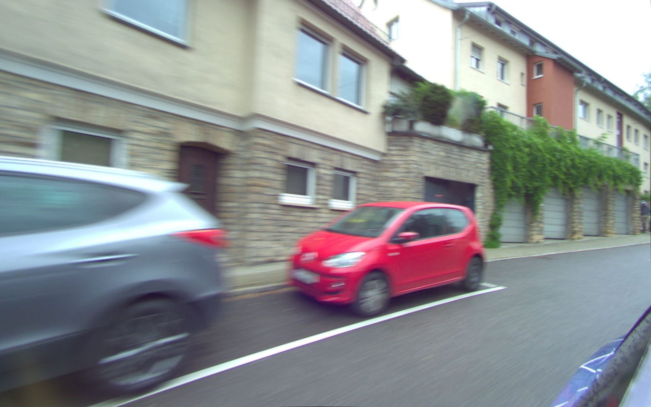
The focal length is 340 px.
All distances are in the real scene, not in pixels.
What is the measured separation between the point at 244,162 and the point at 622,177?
1699cm

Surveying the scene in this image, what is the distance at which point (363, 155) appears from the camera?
30.7 ft

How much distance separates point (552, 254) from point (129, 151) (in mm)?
10969

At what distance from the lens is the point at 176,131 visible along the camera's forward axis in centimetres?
624

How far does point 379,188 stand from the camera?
9.79 metres

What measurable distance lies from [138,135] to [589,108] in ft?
108

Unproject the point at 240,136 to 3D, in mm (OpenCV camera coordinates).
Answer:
(-1715, -1298, 7170)

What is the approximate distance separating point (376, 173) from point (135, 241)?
7.95m

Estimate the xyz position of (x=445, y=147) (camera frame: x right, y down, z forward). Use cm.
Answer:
(379, -153, 1025)

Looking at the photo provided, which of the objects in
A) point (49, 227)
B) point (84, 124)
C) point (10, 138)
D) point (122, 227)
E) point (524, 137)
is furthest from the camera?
point (524, 137)

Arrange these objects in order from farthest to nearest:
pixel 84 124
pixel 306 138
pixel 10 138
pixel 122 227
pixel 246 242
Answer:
1. pixel 306 138
2. pixel 246 242
3. pixel 84 124
4. pixel 10 138
5. pixel 122 227

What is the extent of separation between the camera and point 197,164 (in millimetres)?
6852

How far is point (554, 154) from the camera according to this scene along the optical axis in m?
12.4

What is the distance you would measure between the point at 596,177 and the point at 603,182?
0.38 m

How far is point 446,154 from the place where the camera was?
1025cm

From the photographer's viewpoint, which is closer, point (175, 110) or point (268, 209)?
point (175, 110)

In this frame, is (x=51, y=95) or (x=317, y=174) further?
(x=317, y=174)

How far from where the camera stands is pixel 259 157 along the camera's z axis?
691 centimetres

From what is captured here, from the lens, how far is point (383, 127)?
9.58 meters

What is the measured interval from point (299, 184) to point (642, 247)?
12195mm

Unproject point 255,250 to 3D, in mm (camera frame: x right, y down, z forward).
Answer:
(-1335, 980, 6806)

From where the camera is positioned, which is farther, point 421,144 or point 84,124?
point 421,144

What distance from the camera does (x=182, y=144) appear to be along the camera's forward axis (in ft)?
21.6
